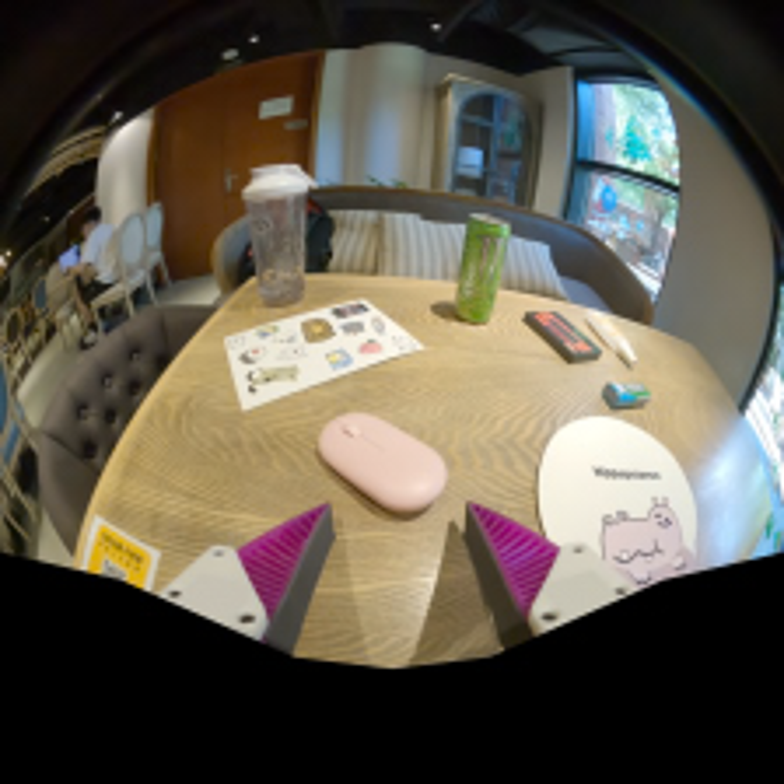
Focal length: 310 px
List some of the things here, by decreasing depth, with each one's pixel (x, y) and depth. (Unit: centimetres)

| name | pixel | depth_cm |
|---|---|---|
| striped pillow | [355, 232] | 117.5 |
| striped pillow | [411, 246] | 105.6 |
| green can | [484, 243] | 33.8 |
| sticker sheet | [271, 362] | 32.4 |
| clear plastic tumbler | [274, 197] | 31.1 |
| pink computer mouse | [376, 456] | 21.8 |

